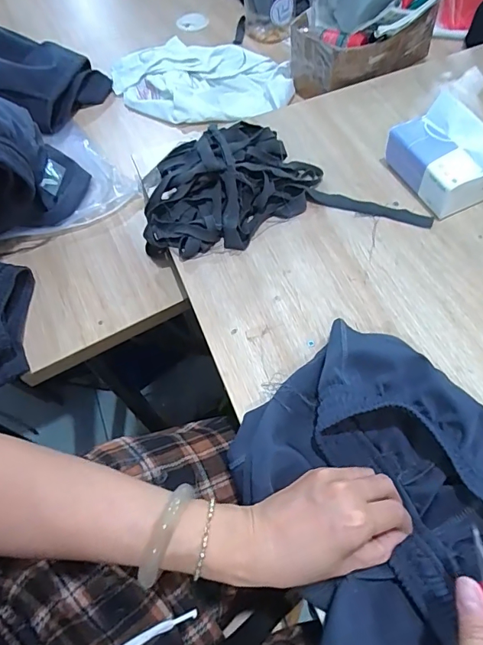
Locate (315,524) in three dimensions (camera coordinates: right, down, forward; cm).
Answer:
(5.1, 13.7, 30.1)

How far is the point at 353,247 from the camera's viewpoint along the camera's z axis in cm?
50.6

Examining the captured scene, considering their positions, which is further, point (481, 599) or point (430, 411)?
point (430, 411)

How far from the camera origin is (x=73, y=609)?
0.343 m

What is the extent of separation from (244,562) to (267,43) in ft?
2.809

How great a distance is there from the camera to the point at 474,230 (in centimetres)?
50.5

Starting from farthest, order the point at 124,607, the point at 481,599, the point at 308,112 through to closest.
the point at 308,112 > the point at 124,607 > the point at 481,599

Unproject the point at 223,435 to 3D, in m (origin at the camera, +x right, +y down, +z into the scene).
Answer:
(-0.018, 0.118, 0.465)

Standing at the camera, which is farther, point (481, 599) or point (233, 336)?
point (233, 336)

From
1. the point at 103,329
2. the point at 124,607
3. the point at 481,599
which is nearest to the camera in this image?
the point at 481,599

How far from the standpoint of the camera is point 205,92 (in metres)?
0.715

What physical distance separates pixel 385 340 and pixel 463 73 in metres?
0.525

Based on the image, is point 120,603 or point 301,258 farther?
point 301,258

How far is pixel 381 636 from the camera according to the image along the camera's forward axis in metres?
0.326

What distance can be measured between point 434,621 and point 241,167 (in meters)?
0.462

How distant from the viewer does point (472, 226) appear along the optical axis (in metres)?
0.510

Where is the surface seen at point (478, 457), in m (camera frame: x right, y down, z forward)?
(0.197, 0.112, 0.359)

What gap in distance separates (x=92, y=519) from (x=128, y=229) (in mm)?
402

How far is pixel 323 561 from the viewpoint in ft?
0.984

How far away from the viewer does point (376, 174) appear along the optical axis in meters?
0.559

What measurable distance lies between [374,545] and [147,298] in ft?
1.190

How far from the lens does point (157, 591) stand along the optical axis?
1.199ft

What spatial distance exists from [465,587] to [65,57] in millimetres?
869
